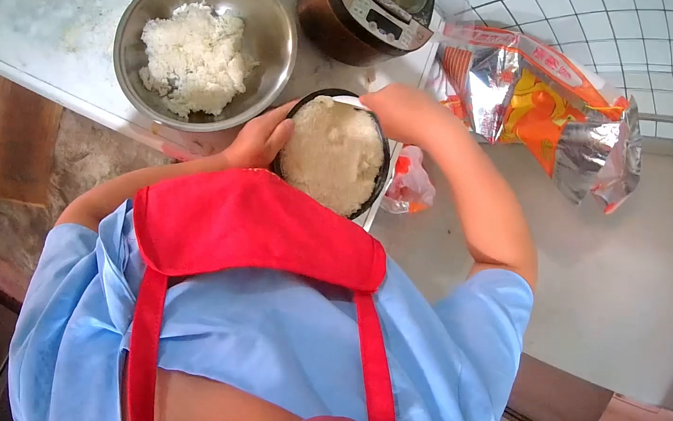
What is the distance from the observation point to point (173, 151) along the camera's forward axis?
0.415 metres

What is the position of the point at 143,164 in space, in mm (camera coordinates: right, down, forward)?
(-829, -195, 1037)

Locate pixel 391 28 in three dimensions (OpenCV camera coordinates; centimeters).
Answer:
(8.8, -27.3, 37.2)

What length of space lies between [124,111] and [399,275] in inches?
18.82

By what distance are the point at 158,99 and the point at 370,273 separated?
39.9 centimetres

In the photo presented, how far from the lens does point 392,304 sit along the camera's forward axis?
0.224m

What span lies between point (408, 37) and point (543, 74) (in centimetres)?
33.4

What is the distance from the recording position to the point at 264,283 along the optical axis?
7.55 inches

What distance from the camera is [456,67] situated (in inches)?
25.07

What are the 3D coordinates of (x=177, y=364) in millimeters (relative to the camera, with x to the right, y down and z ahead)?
(-90, 90, 132)

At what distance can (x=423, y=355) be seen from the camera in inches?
7.89

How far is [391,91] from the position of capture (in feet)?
0.979

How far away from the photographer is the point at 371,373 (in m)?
0.177

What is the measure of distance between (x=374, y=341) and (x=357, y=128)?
337 millimetres

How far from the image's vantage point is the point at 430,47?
0.653m

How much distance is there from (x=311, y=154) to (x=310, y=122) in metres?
0.047

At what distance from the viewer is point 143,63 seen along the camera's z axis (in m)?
0.331
